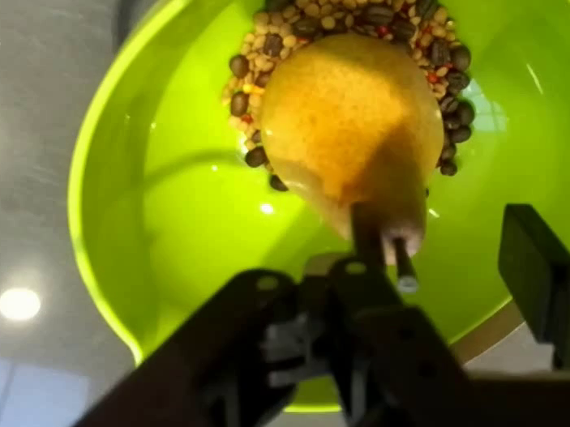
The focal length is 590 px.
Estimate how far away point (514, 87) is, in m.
0.245
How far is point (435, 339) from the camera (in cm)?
9.6
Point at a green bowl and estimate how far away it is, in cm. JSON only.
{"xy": [181, 219], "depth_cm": 25.3}
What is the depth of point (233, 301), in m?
0.112
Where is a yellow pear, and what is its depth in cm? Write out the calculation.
Position in the image: (350, 119)
Edge pixels: (331, 226), (369, 38)
Span in pixels = √((369 - 331)² + (226 - 38)²) = 192 px
Actual span ≈ 6.9 cm
Distance from the camera = focal length · actual span / span in pixels = 590 · 6.9 / 192 = 21.2 cm
